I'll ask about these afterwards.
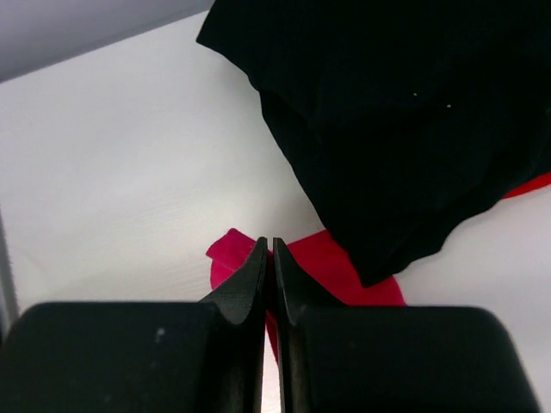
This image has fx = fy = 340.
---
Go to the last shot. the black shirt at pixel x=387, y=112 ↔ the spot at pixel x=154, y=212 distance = 21.6 centimetres.
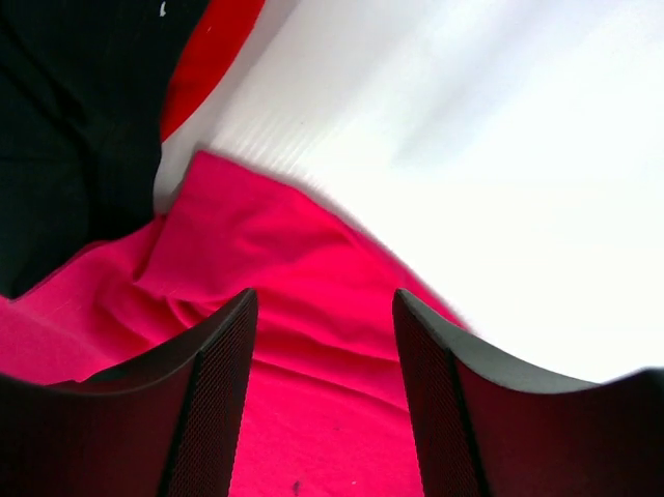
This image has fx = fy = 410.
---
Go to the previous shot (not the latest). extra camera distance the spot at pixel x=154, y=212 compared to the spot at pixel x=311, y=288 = 21.5 centimetres.
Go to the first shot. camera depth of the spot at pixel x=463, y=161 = 21.8 centimetres.
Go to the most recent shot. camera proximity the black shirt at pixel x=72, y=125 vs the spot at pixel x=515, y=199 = The black shirt at pixel x=72, y=125.
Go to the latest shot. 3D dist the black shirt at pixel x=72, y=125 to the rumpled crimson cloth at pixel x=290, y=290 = 15.1 centimetres.
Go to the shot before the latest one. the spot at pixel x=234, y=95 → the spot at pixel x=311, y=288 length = 26.0 centimetres.
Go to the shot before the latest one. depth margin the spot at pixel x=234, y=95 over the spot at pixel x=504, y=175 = 9.4 centimetres.
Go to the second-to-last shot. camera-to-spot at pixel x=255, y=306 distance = 8.1 centimetres.
